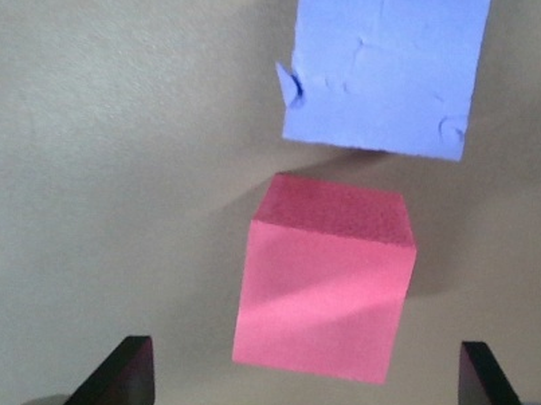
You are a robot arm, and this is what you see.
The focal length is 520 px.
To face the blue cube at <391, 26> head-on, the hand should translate 1.0 in right and 4.2 in up.
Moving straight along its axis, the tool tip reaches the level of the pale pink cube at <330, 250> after 0.9 in.
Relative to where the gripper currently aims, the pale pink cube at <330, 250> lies 0.3 in right and 1.3 in up.
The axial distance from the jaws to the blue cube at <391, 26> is 0.3 in.
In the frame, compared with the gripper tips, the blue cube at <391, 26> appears higher.
